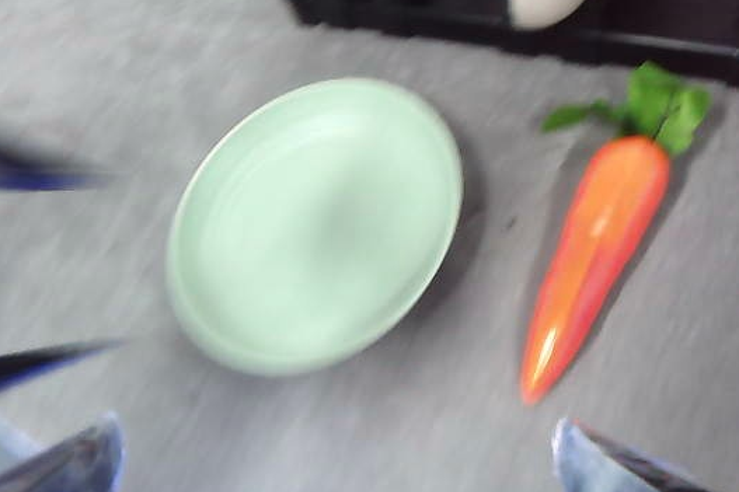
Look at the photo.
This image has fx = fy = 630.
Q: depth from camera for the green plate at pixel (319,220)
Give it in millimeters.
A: Around 424 mm.
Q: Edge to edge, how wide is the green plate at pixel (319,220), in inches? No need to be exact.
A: Around 9 in.
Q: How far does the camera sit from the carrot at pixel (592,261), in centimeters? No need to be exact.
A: Around 32 cm.
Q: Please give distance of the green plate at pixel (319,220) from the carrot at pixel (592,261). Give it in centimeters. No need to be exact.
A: Around 18 cm.
